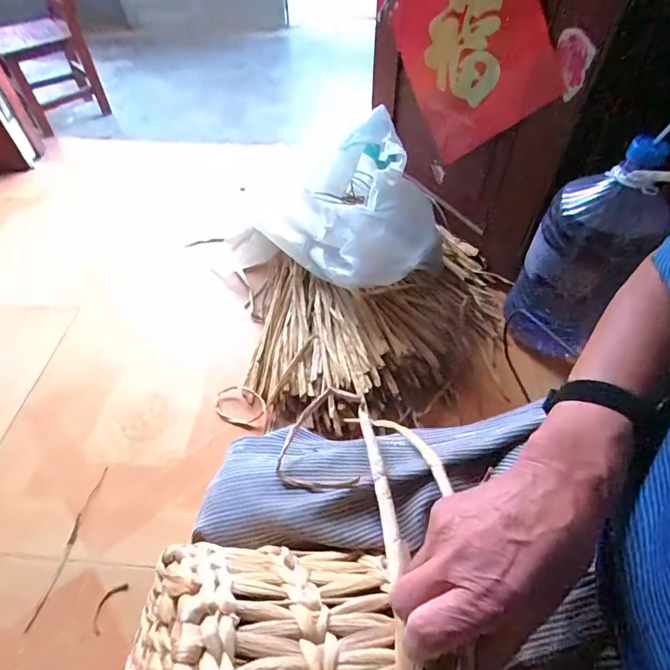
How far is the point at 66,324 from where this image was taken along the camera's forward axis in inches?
45.37

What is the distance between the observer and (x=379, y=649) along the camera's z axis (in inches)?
11.03

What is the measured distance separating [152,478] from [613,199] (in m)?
1.018

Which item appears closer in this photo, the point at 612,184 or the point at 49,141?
the point at 612,184

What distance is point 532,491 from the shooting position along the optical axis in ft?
0.929

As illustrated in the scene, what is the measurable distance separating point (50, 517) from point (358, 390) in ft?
2.113

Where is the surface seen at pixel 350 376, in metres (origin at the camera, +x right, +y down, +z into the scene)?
(0.033, 0.085, 0.911)

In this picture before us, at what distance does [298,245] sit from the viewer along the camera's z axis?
102.8cm

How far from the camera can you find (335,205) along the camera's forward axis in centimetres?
92.7

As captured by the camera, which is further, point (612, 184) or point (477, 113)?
point (477, 113)

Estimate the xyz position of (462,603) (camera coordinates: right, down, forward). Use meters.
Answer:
(0.070, 0.149, 0.242)

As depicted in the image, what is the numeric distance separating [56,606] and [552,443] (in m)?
0.855

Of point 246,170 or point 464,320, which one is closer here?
point 464,320

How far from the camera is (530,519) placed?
0.882 feet

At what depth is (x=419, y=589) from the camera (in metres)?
0.263

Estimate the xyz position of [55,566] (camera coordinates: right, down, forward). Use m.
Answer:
(-0.501, 0.416, 0.783)

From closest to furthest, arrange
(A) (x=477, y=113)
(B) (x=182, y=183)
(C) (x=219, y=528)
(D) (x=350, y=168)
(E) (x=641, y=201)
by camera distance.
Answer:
(C) (x=219, y=528)
(E) (x=641, y=201)
(A) (x=477, y=113)
(D) (x=350, y=168)
(B) (x=182, y=183)

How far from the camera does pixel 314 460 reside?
0.433 metres

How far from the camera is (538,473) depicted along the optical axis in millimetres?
295

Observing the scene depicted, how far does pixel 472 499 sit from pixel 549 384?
2.832 feet

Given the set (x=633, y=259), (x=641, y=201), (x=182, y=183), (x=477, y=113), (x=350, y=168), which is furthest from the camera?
(x=182, y=183)

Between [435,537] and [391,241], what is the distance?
82.0cm

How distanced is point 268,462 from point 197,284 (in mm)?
963
